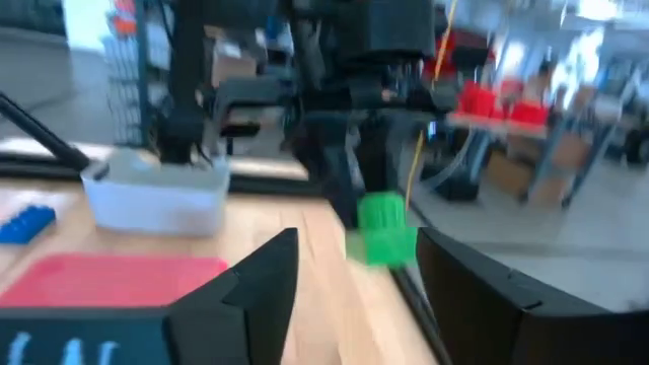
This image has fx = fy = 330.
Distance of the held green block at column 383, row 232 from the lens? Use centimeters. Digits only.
17.5

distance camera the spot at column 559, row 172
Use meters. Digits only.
3.201

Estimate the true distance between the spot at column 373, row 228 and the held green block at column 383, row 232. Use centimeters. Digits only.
0.6

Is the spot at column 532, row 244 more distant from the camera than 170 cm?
Yep.

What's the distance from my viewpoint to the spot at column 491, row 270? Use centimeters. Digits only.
7.3

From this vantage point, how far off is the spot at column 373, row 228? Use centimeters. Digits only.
17.8

